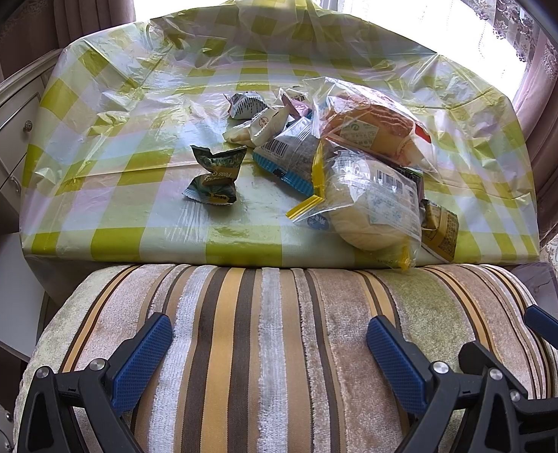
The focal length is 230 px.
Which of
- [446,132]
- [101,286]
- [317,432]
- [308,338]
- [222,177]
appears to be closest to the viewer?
[317,432]

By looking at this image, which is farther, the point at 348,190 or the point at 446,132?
the point at 446,132

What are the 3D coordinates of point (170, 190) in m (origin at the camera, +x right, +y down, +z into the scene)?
(-0.101, -0.036, 0.200)

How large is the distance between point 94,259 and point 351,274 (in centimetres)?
21.5

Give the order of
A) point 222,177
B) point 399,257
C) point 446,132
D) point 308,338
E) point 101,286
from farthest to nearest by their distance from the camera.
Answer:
point 446,132 > point 222,177 > point 399,257 > point 101,286 > point 308,338

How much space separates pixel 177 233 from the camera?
17.4 cm

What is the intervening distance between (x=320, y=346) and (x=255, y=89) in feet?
1.270

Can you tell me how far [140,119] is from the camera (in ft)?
0.922

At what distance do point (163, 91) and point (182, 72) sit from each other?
10.0cm

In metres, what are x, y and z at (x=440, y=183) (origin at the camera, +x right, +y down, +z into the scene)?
(0.212, -0.062, 0.249)

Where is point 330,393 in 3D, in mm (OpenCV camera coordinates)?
(22, 67, 76)

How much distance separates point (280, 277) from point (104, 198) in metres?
0.195

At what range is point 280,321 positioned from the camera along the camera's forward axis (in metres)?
0.107

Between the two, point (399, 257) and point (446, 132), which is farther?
point (446, 132)

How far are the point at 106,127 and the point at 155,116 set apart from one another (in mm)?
82

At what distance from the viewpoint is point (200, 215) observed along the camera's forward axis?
0.185m

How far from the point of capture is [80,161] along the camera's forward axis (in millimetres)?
217

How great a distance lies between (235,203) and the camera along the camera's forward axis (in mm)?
195

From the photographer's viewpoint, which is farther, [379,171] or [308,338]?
[379,171]

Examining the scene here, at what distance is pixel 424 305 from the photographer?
0.381 ft

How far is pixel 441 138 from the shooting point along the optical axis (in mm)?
327

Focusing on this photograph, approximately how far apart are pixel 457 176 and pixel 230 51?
54.7 cm

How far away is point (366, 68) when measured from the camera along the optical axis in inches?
19.11
